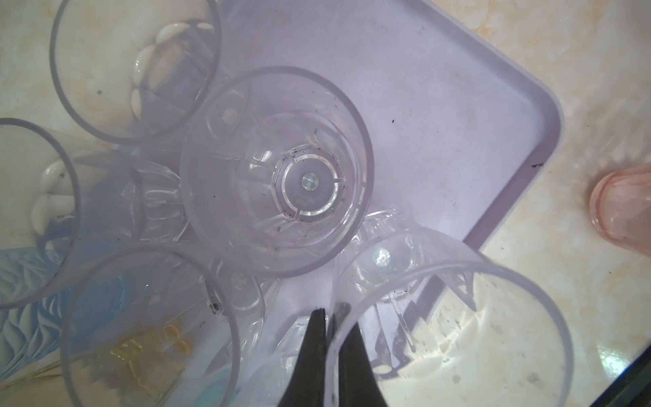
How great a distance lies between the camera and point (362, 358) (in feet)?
0.218

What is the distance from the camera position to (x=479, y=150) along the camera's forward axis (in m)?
0.173

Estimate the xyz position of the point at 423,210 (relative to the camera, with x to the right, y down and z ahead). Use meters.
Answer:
(0.072, 0.012, 0.176)

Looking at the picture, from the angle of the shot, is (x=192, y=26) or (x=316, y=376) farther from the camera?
(x=192, y=26)

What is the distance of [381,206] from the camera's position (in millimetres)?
178

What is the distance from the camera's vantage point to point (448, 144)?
0.175m

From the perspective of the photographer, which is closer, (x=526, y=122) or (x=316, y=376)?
(x=316, y=376)

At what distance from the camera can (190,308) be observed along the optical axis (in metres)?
0.188

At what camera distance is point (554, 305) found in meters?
0.168

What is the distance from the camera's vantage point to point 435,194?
17.5 centimetres

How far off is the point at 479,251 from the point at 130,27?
0.343 metres

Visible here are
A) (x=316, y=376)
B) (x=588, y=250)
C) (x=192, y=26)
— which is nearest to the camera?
(x=316, y=376)

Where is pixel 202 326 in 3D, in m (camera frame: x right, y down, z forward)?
(-0.105, 0.102, 0.187)

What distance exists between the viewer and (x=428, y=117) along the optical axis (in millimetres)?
177

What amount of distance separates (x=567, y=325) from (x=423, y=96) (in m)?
0.191

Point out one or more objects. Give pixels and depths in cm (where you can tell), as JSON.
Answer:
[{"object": "clear glass", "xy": [440, 327]}, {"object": "tray", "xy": [440, 116], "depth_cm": 17.6}]

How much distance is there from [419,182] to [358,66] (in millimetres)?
99

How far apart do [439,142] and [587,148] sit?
10.8cm
